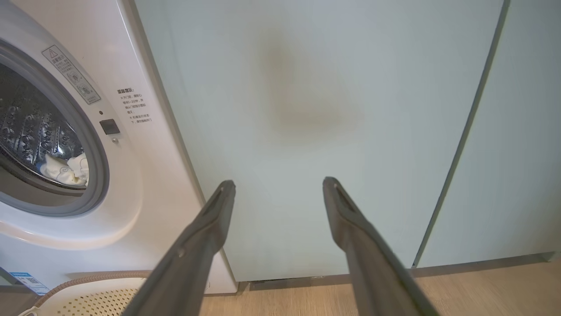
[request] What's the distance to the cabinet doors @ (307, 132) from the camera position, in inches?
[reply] about 12.0 inches
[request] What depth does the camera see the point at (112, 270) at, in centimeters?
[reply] about 48.2 centimeters
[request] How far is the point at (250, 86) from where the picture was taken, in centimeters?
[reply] about 27.0 centimeters
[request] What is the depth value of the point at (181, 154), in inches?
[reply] about 12.6 inches
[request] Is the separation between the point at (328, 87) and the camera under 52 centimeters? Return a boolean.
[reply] true
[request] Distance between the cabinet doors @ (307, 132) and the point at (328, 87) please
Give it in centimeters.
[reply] about 6.6 centimeters
